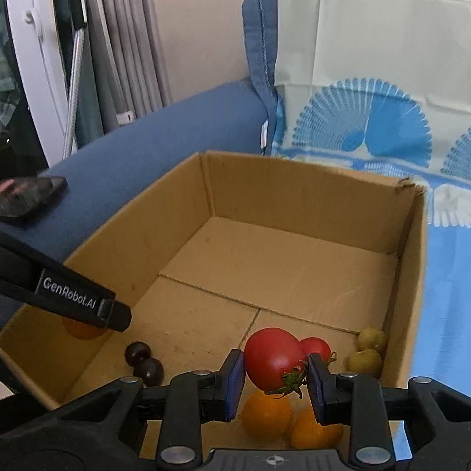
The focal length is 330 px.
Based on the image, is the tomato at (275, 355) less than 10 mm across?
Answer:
No.
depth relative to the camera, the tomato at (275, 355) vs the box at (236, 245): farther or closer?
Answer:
closer
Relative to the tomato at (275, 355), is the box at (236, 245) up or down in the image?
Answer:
up
